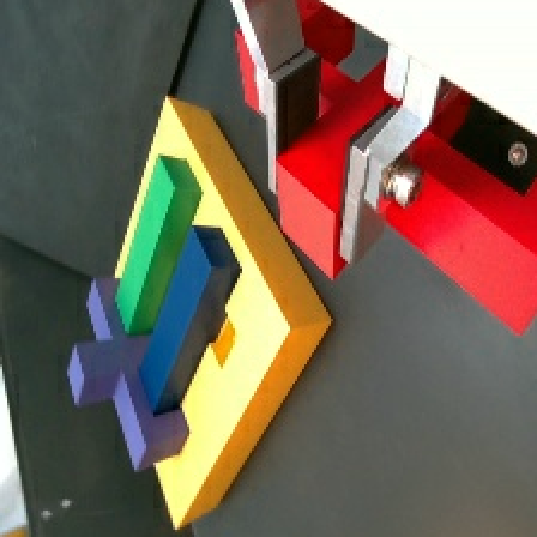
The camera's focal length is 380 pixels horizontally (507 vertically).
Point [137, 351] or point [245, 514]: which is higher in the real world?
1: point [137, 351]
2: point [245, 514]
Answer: 1
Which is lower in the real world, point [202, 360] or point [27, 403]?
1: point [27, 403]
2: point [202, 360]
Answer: 2
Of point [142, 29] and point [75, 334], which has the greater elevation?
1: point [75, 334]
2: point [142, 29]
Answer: 1
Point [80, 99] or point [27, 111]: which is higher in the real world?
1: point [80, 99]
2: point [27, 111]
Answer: 2
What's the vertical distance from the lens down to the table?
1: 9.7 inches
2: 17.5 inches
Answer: 1
